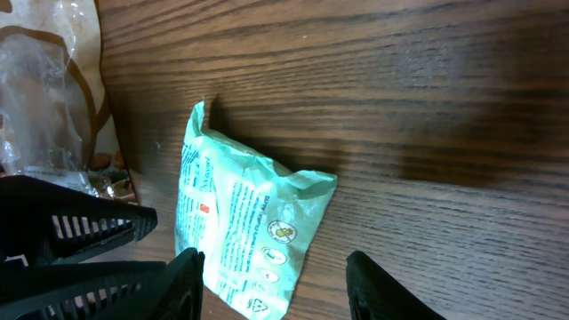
Input: State the distance between the gripper fingertips and the green packet. Tell me briefly.
Output: The separation between the fingertips and the green packet measures 0.034 meters.
